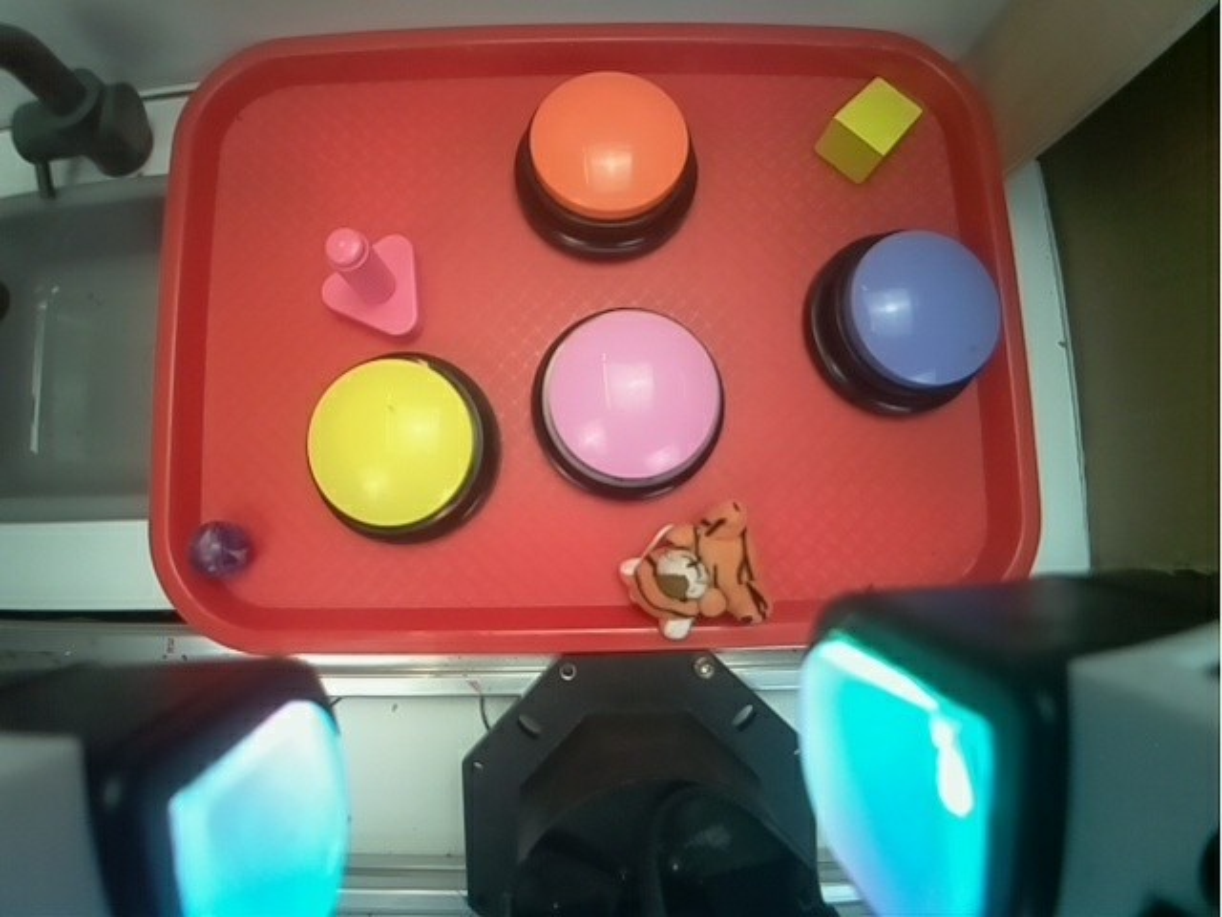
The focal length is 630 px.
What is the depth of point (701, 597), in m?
0.261
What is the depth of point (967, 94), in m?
0.303
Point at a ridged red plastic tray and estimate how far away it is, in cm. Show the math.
Pixel: (388, 132)
Edges: (159, 340), (1020, 340)
Size in pixels = 1020 − 159 = 861 px
Actual size ≈ 40.5 cm
Depth = focal length × actual size / size in pixels = 630 × 40.5 / 861 = 29.6 cm
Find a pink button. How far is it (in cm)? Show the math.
Pixel: (631, 392)
Edges: (630, 310), (630, 491)
Size in pixels = 491 − 310 = 181 px
Actual size ≈ 7.7 cm
Depth = focal length × actual size / size in pixels = 630 × 7.7 / 181 = 26.8 cm
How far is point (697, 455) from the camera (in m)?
0.272
